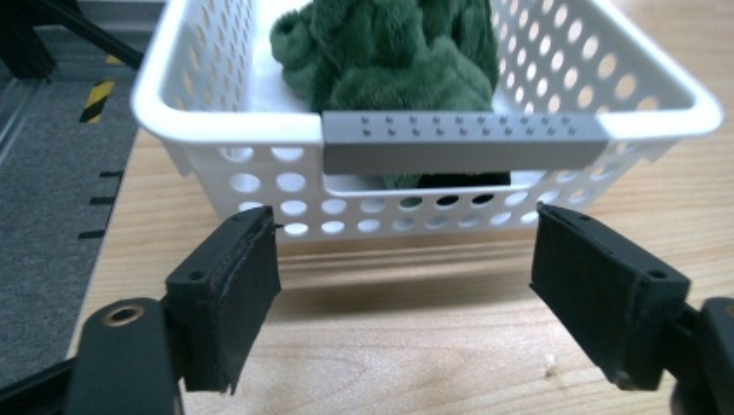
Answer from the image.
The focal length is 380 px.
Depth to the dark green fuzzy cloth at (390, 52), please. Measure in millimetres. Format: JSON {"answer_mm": 139}
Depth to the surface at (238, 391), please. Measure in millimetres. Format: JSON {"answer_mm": 127}
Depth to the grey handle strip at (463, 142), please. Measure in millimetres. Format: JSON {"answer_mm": 99}
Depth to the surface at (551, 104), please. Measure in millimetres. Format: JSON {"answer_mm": 188}
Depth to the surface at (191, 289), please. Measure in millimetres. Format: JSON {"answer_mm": 65}
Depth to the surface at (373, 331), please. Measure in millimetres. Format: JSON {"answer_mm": 143}
